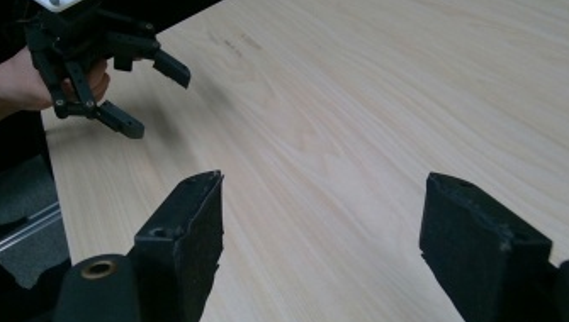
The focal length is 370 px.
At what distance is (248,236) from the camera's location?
1.025 ft

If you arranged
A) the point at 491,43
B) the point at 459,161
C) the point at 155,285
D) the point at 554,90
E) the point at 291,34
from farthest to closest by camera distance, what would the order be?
the point at 291,34 → the point at 491,43 → the point at 554,90 → the point at 459,161 → the point at 155,285

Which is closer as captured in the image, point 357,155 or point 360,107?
point 357,155

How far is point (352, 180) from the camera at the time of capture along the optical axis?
0.324 metres

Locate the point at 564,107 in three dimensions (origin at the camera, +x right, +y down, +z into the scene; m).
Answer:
(0.246, -0.047, 0.320)

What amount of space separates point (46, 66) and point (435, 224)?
0.350 metres

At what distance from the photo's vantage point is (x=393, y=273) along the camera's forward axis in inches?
10.43

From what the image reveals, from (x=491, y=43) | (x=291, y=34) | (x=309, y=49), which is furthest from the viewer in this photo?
(x=291, y=34)

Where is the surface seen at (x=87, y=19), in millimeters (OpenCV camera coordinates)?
(-179, -129, 337)

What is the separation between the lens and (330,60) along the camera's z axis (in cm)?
43.4

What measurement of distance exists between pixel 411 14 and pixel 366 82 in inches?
5.14

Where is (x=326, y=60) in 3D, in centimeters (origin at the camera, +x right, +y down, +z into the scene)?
(5.0, -11.8, 43.5)

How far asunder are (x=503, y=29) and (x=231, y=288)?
1.272ft

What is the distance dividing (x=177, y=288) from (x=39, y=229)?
4.843ft

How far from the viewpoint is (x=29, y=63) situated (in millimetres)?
354

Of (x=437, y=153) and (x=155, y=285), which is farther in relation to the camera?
(x=437, y=153)

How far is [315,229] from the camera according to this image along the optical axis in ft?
0.991

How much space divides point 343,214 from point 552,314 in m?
0.242

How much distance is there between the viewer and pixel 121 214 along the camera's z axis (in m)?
0.359

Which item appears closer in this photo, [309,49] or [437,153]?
[437,153]

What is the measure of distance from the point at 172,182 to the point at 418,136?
241mm

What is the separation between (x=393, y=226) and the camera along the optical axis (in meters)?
0.288

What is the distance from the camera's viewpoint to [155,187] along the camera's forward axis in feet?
1.224
